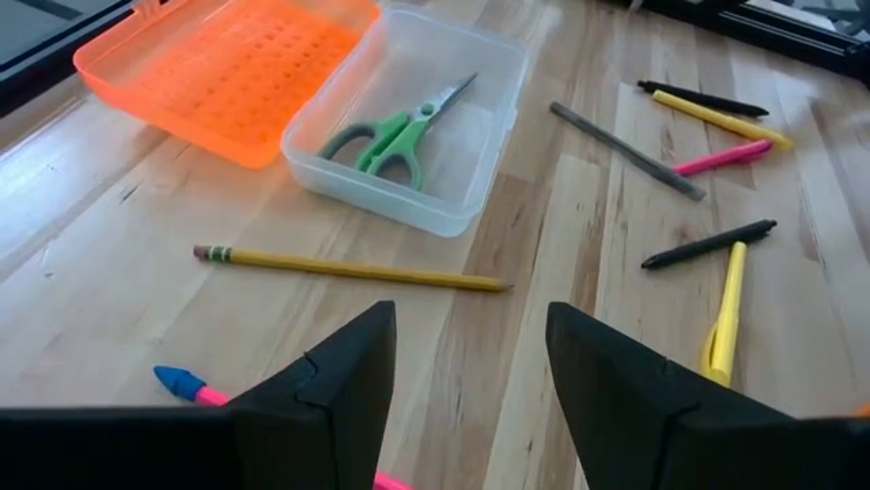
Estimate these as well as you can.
How much does the wrist need to advance for the fingertips to be even with the yellow pencil located at (x=351, y=270), in centimetres?

Roughly 14.6cm.

Sideways move to line up with the yellow pencil located at (x=351, y=270), please. Report lengths in centimetres.

Left: 6.2cm.

